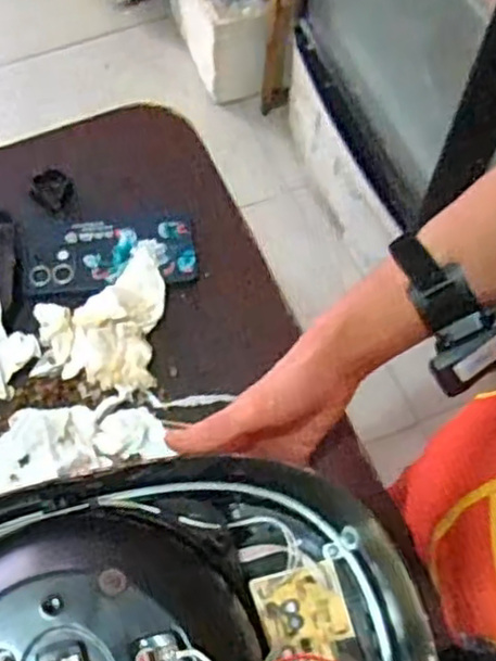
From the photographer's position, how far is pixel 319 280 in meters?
1.584

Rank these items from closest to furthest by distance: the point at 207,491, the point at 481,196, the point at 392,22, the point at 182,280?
the point at 481,196, the point at 207,491, the point at 182,280, the point at 392,22

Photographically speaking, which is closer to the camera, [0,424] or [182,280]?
[0,424]

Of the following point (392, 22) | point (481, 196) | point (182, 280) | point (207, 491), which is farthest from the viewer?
point (392, 22)

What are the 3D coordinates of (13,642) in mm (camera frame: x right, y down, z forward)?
(-126, 168, 383)

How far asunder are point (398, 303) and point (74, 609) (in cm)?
27.6

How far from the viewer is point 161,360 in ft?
2.163

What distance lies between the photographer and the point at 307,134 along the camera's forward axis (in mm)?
1539

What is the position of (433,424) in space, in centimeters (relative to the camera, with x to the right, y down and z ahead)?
(35.0, 18.4, 142.2)

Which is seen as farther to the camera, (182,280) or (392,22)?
(392,22)

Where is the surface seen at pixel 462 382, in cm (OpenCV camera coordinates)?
(14.2, 3.6, 49.9)

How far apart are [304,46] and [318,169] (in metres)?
0.229

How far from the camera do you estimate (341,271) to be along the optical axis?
160.3cm

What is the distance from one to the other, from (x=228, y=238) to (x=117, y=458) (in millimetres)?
238

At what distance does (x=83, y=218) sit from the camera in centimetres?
71.6

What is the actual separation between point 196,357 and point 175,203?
16.3cm

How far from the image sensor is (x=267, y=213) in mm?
1651

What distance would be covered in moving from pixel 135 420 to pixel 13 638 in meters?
0.265

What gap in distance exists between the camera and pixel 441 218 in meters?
0.486

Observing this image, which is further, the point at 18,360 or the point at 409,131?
the point at 409,131

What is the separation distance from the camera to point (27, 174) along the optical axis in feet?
2.402

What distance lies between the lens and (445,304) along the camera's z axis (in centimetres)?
48.9

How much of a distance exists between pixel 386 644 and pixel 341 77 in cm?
113.9
